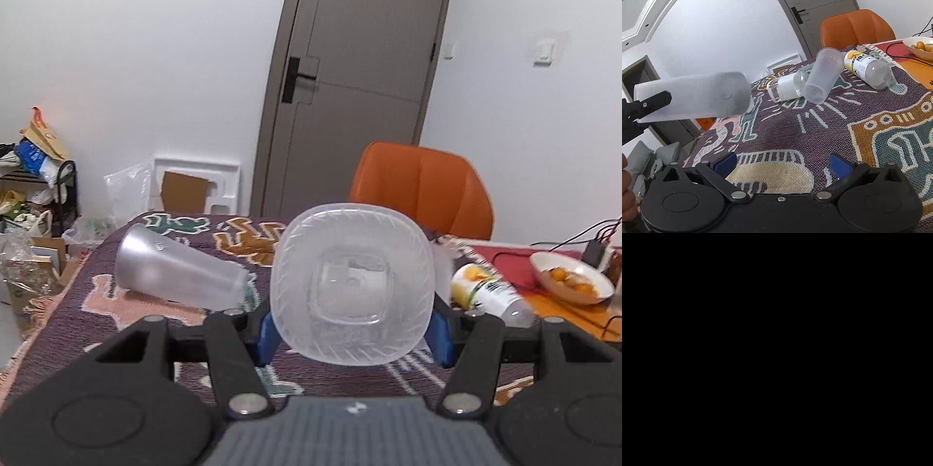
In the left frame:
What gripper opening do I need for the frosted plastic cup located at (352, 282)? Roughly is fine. Around 5 centimeters.
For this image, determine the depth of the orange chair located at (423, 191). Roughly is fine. Around 104 centimeters.
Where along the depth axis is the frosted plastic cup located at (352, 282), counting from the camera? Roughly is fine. Around 12 centimeters.
